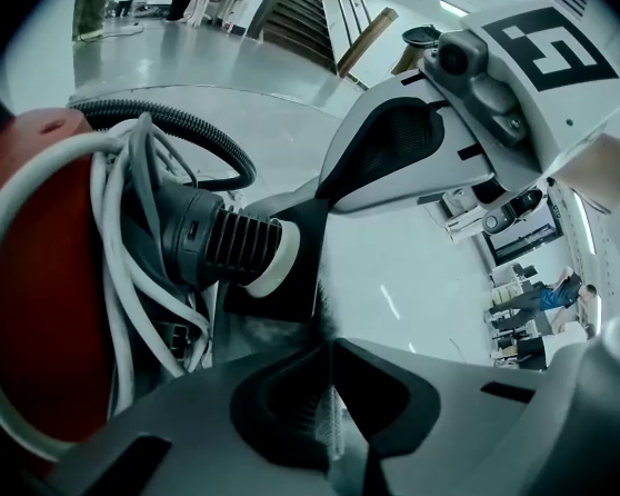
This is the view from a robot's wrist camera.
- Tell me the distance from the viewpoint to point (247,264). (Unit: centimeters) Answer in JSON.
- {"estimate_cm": 9.7}
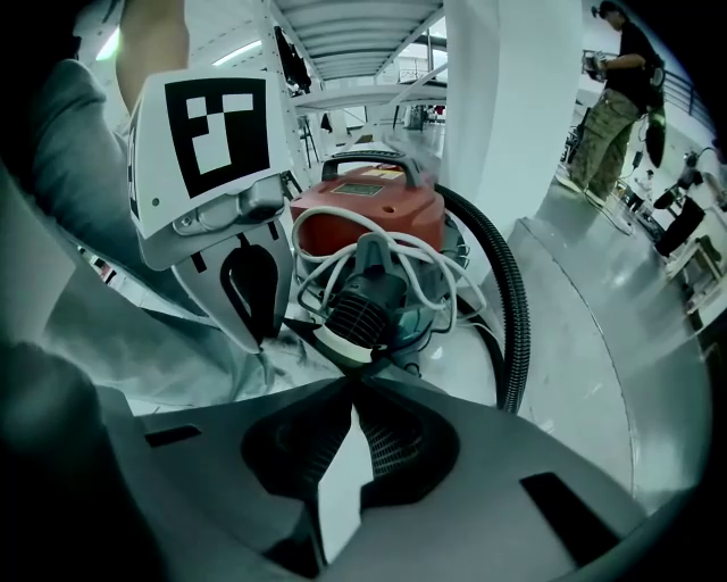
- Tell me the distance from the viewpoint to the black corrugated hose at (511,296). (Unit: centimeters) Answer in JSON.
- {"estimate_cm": 19.9}
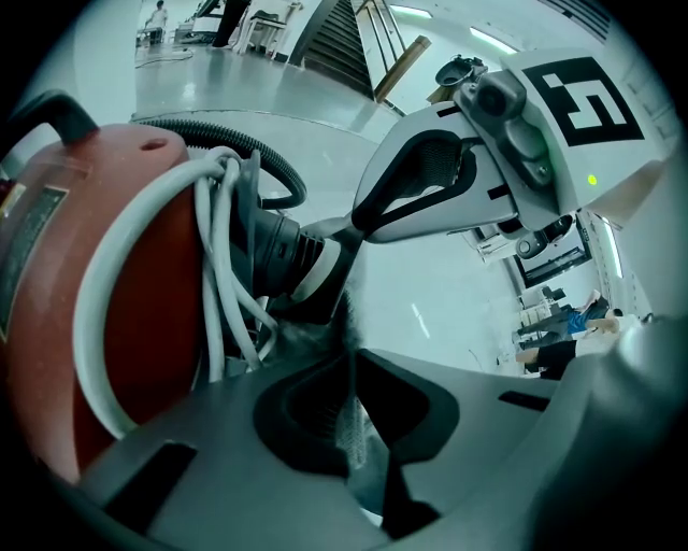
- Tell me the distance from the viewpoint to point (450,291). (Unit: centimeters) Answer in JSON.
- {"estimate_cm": 100.3}
